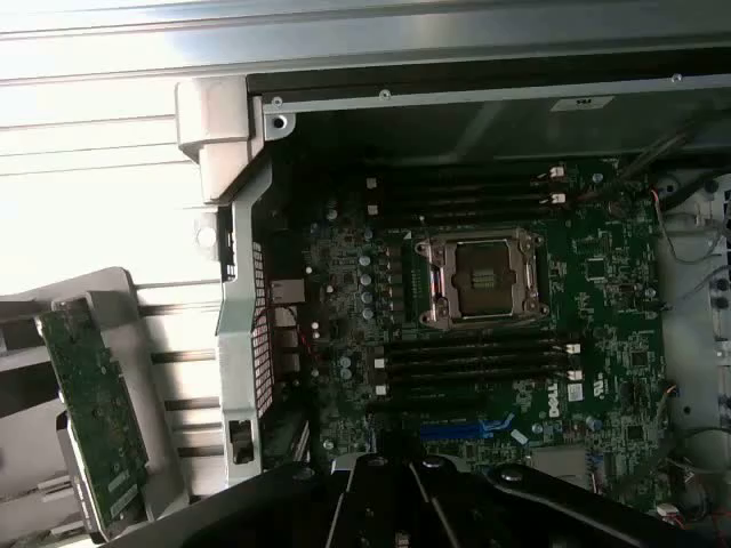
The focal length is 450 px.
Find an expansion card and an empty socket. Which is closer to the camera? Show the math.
Expansion card: pixel (97, 422), depth ≈ 30.6 cm
Empty socket: pixel (480, 274), depth ≈ 35.1 cm
Comparison: 30.6 < 35.1
Closer: expansion card
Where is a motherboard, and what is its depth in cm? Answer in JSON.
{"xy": [594, 274], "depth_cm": 35.5}
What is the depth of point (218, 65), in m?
0.372
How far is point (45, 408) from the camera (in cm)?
35.9
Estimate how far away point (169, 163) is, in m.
0.372
